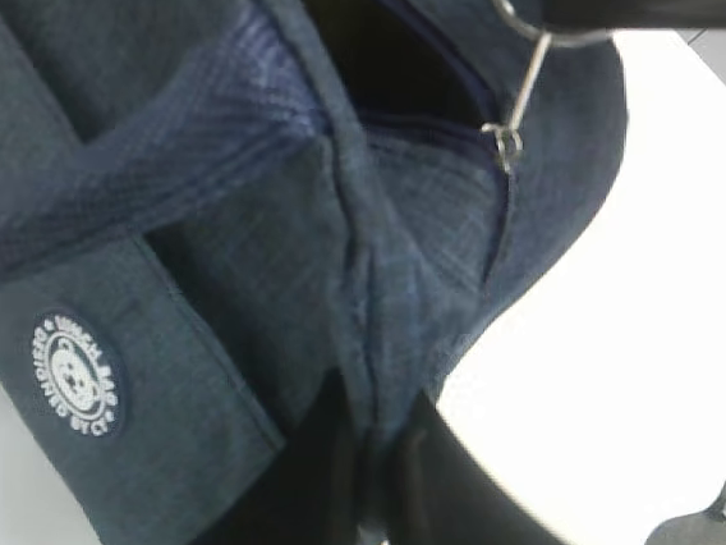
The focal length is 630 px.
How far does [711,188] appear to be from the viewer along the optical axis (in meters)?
0.47

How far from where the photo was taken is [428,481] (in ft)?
0.27

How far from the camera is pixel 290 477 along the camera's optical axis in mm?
83

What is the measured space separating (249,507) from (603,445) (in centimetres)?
28.4

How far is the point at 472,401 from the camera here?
0.30 metres

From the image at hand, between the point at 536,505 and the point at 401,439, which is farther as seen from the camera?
the point at 536,505

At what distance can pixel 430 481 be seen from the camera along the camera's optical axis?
8.2 cm

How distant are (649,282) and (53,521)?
34.2cm

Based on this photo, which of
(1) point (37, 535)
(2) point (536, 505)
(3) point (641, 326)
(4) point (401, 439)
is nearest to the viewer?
(4) point (401, 439)

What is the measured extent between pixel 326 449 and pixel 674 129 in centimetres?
48.5

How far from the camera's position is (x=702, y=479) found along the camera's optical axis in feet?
1.12

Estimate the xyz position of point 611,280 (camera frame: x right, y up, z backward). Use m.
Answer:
(0.148, -0.005, -0.377)

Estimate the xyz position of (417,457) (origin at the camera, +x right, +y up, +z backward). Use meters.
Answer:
(0.008, -0.025, -0.088)

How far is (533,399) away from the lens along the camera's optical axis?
1.030 ft

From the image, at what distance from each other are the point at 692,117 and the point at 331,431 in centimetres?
51.6

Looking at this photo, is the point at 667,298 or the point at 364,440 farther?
the point at 667,298

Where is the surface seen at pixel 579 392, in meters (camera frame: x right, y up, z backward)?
(0.112, -0.062, -0.329)

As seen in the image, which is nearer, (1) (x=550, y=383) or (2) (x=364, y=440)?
(2) (x=364, y=440)

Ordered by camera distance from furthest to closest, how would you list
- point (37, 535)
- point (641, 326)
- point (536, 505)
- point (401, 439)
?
point (641, 326) → point (536, 505) → point (37, 535) → point (401, 439)

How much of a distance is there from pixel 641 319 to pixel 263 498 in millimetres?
344

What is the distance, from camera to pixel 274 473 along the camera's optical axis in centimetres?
8.5

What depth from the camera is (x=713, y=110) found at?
0.53 m

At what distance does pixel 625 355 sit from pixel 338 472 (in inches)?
12.23
